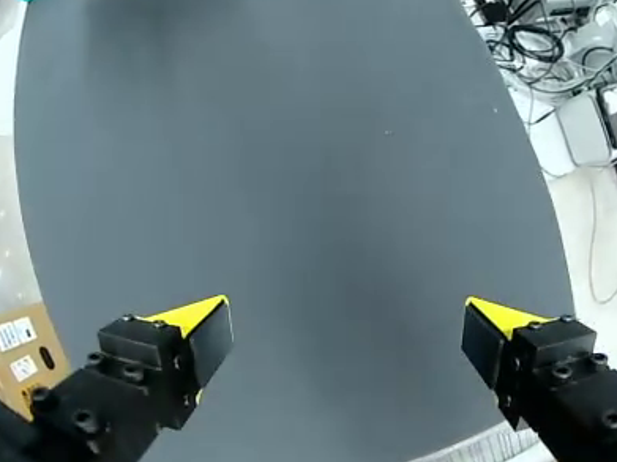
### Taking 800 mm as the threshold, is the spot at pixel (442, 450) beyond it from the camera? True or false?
false

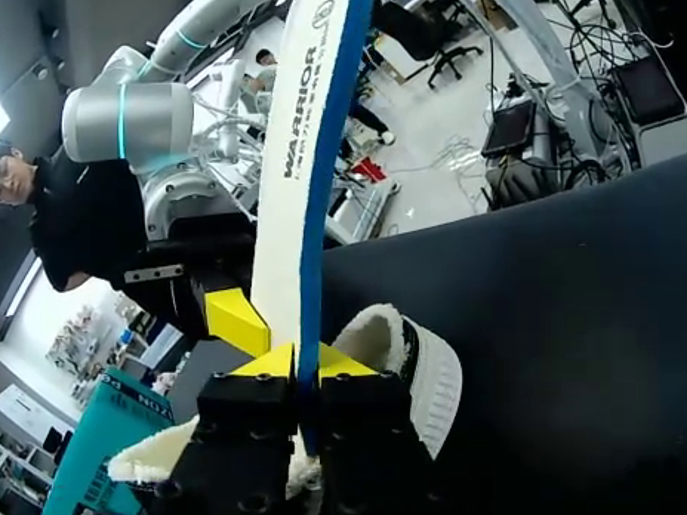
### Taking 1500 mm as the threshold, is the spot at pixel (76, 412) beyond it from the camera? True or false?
true

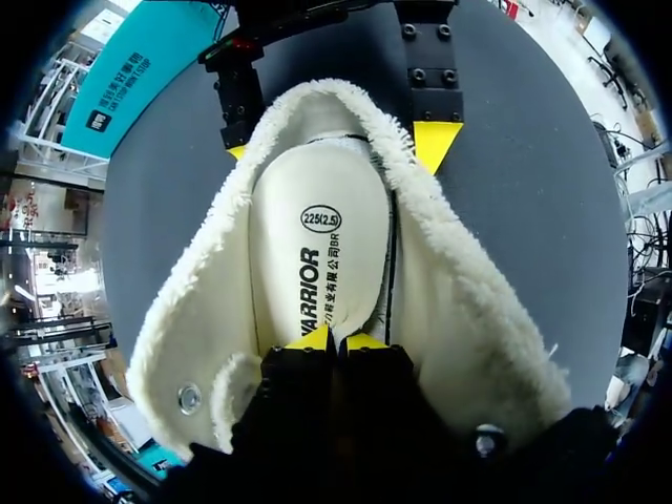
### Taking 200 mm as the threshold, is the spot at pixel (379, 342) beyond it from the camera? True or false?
false

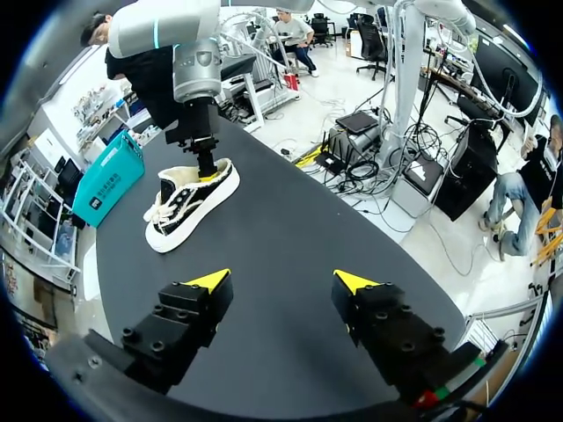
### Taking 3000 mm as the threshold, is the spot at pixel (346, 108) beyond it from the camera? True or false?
false

